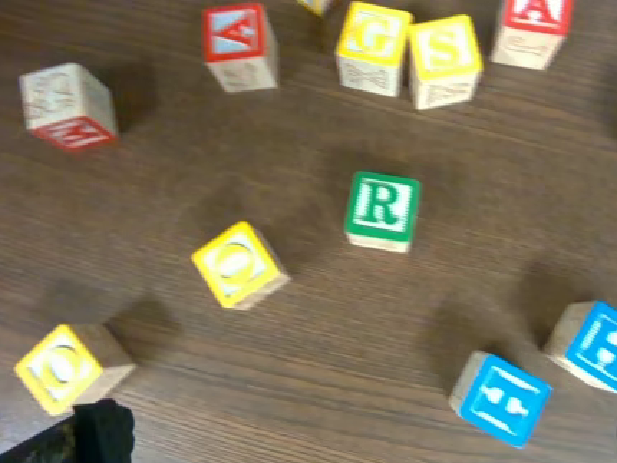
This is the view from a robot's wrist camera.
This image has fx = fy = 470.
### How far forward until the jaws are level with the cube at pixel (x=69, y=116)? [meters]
0.168 m

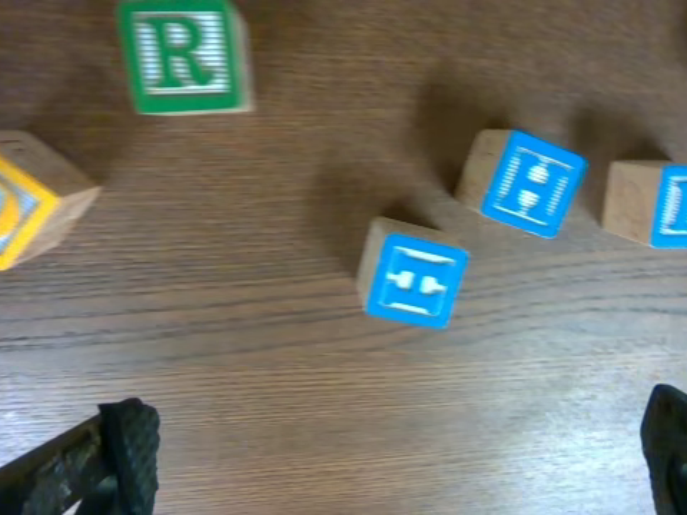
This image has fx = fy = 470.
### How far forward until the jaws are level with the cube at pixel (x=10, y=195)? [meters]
0.058 m

